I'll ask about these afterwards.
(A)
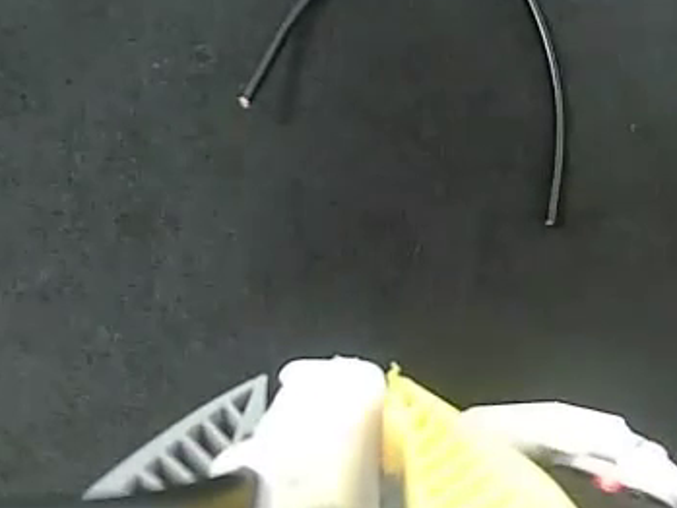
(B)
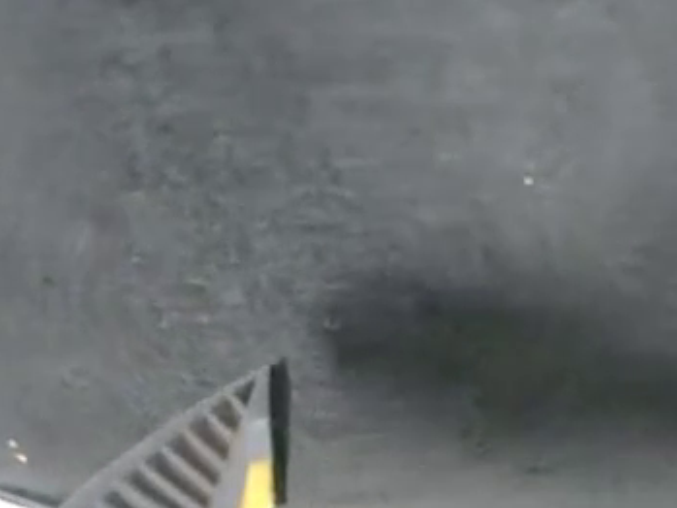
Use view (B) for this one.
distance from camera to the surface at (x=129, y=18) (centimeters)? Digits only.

9.7

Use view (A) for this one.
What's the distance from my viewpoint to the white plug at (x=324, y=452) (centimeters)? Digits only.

11.4

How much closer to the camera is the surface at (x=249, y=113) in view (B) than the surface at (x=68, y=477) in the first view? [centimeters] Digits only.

15.7

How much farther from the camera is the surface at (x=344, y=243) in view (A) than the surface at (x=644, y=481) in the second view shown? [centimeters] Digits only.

13.8

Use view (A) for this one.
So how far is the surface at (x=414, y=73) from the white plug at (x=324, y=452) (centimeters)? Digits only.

19.7

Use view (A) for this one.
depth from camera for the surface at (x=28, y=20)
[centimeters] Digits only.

28.0

